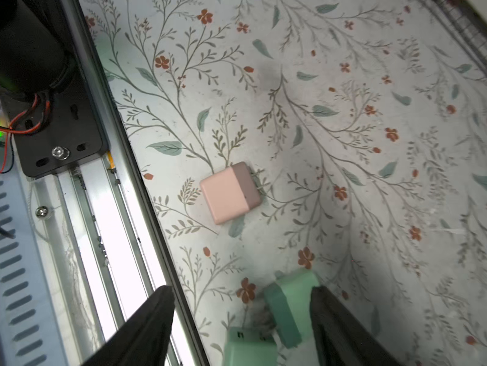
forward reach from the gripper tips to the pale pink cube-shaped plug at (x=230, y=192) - 9.5 cm.
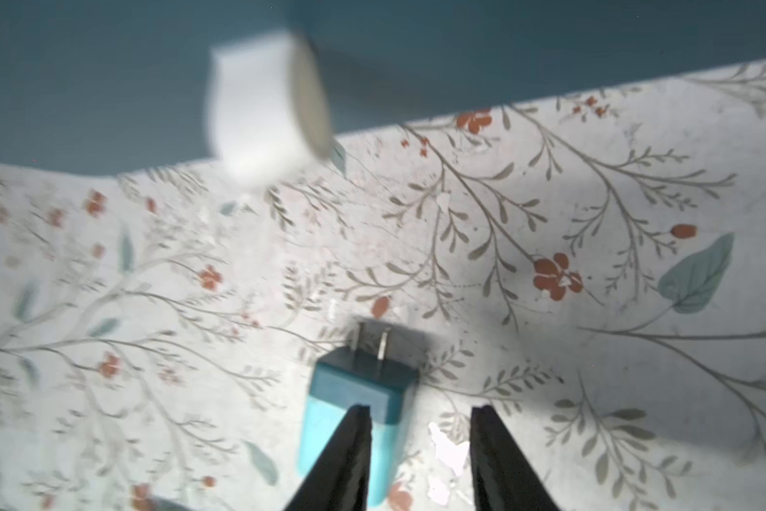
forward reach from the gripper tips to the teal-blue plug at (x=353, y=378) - 2.9 cm.
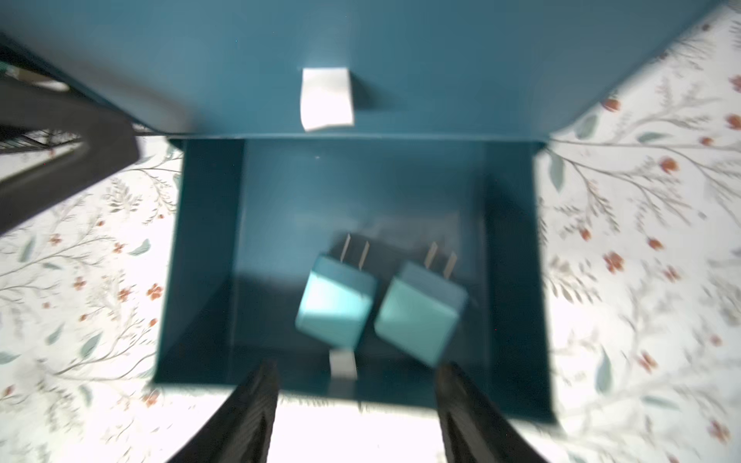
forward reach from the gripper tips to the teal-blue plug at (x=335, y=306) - 5.6 cm.
